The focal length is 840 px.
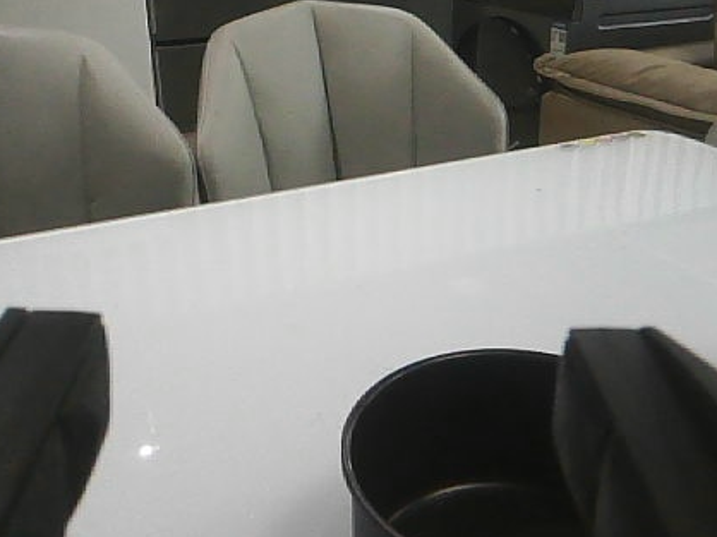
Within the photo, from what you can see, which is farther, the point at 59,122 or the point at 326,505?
the point at 59,122

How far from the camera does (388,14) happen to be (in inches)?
50.72

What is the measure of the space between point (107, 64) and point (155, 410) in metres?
0.68

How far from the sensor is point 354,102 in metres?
1.28

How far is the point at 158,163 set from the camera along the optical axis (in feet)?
3.56

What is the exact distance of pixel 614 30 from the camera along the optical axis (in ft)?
6.76

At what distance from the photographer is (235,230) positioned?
2.800 feet

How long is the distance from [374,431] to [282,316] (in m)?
0.26

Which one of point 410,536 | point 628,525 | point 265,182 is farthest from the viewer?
point 265,182

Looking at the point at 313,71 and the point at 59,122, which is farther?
the point at 313,71

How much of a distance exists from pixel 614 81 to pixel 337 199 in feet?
3.65

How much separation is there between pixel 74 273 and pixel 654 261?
531mm

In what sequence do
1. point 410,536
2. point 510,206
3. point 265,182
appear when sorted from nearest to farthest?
1. point 410,536
2. point 510,206
3. point 265,182

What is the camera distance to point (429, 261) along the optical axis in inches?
31.03

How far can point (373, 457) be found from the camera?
1.467 ft

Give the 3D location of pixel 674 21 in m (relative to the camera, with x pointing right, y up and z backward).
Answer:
(0.804, 0.627, -2.113)

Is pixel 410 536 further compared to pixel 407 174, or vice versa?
pixel 407 174

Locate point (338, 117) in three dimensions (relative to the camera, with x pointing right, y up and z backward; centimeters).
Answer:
(-3.0, 23.3, -128.5)

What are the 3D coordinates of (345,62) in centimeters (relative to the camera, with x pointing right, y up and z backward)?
(-2.0, 31.7, -127.4)

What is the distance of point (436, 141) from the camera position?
128.2cm

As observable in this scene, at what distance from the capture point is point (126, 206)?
1.11m

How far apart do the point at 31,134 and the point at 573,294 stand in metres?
0.74

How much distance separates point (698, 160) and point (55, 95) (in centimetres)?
82.6
